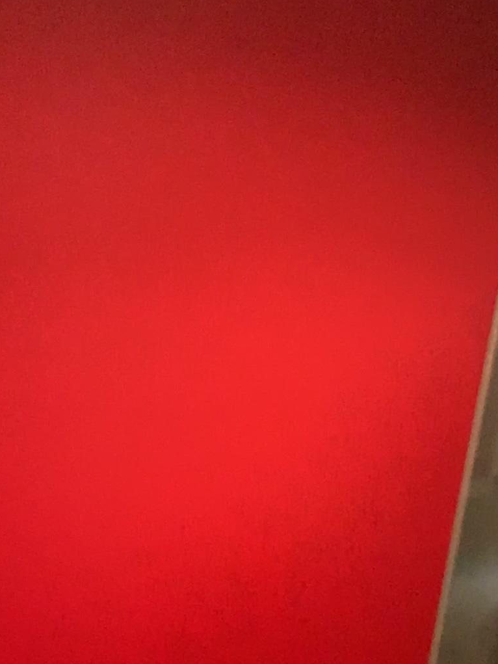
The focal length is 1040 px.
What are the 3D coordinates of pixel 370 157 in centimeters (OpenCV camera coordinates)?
(14, -20, 120)

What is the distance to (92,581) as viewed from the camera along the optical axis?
1027 mm

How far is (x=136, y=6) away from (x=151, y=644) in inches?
25.8

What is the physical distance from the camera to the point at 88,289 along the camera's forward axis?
0.93 metres

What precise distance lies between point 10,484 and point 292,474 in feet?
1.34

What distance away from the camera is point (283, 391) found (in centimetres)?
118

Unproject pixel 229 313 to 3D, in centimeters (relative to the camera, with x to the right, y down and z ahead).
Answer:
(-2, -2, 108)

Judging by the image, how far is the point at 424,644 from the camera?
5.22 feet

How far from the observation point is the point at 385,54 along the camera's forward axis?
3.86 feet

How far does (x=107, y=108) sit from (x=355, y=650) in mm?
886

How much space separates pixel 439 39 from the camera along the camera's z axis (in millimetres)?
1248

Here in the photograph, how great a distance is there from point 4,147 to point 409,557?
3.04 ft

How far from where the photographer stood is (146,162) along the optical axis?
946mm

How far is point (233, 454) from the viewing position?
3.75 feet

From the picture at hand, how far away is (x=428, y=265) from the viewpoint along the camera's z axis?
135 cm

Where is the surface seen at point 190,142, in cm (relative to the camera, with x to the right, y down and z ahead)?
(-6, -18, 98)
